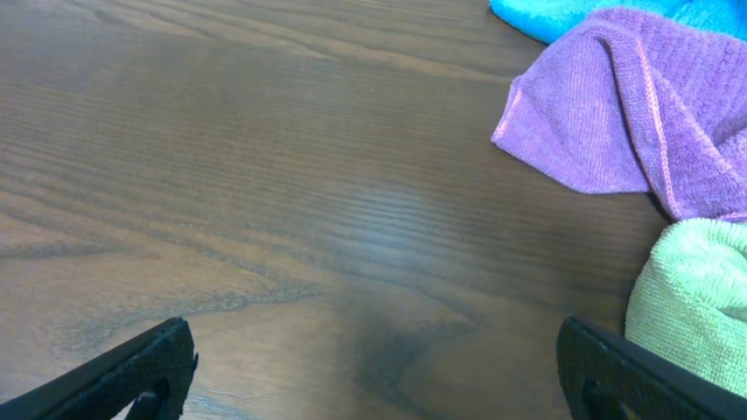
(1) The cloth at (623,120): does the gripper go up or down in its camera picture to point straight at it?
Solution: up
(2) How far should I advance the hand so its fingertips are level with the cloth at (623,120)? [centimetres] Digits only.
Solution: 13.9
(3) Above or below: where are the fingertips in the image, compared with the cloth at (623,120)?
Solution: Below
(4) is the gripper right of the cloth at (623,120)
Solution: No
